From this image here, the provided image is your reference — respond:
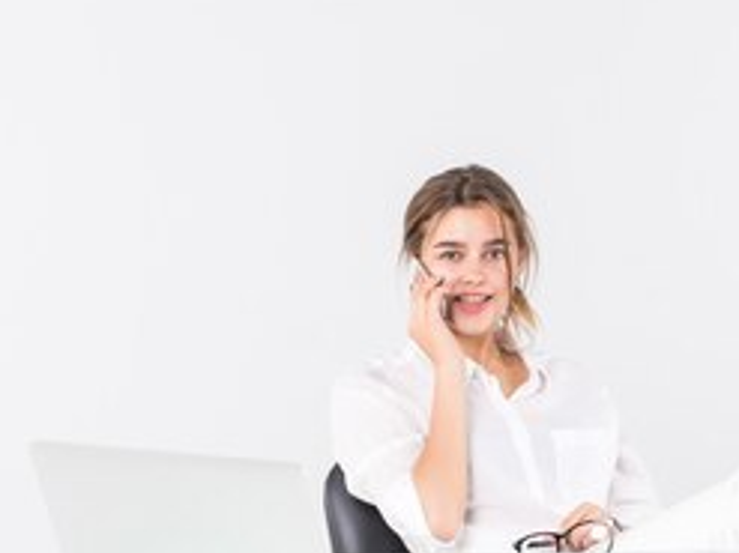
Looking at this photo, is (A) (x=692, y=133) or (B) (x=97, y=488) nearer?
(B) (x=97, y=488)

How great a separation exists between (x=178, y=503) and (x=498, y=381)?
153cm

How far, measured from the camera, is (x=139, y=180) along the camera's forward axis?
5.39 meters

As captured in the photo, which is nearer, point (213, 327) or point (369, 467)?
point (369, 467)

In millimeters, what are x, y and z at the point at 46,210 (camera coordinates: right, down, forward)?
(-735, -149, 5368)

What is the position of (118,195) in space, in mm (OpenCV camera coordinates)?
(-574, -184, 5381)

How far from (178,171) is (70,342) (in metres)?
0.46

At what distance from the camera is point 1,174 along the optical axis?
17.6 feet

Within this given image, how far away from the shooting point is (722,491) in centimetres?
313

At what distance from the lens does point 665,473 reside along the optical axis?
5218 mm

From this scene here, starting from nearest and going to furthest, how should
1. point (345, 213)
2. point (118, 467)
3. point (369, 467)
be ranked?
1. point (118, 467)
2. point (369, 467)
3. point (345, 213)

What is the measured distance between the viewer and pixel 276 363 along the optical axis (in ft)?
17.6

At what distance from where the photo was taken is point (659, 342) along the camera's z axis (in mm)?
5401

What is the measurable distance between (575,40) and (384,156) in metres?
0.53

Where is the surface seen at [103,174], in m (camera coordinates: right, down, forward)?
(-0.61, -0.23, 5.38)

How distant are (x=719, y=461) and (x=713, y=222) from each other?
0.56 meters

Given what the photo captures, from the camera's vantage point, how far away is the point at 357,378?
3.43m

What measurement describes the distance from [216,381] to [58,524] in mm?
3178

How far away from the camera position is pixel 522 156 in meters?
5.41

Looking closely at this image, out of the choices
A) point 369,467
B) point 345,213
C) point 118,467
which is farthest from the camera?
point 345,213

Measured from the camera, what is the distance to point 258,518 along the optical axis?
2.02m

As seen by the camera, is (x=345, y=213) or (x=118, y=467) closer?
(x=118, y=467)

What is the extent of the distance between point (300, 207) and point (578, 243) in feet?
2.13
